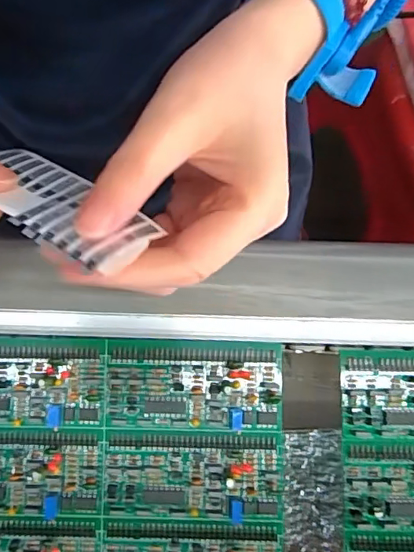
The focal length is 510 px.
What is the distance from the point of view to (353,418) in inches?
9.50

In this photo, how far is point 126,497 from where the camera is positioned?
0.23 metres

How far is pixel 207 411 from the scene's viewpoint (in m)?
0.24

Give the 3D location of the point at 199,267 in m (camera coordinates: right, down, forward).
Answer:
(-0.003, -0.003, 0.177)

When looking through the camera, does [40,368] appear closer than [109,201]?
No

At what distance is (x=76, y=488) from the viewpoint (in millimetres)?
225

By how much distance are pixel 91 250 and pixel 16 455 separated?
124mm

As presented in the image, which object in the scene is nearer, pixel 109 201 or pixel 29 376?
pixel 109 201

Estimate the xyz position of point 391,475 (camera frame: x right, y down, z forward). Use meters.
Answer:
(0.084, 0.093, 0.240)

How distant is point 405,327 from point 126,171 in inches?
5.91

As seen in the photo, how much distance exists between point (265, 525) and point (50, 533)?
3.93 inches

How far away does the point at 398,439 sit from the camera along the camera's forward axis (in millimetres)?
243

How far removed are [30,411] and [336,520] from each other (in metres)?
0.21

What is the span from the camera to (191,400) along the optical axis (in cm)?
23.7

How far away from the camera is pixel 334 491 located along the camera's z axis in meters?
0.33

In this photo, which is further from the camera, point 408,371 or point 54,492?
point 408,371

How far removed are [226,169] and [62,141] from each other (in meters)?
0.25

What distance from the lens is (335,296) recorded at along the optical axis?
0.24 metres

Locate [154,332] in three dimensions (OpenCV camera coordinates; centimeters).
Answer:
(-2.5, 2.7, 23.6)

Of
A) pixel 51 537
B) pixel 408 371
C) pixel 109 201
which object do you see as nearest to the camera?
pixel 109 201

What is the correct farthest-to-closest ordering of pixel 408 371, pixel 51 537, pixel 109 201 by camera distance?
1. pixel 408 371
2. pixel 51 537
3. pixel 109 201

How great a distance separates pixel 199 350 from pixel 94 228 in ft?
0.33

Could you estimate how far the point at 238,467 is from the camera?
0.769 ft
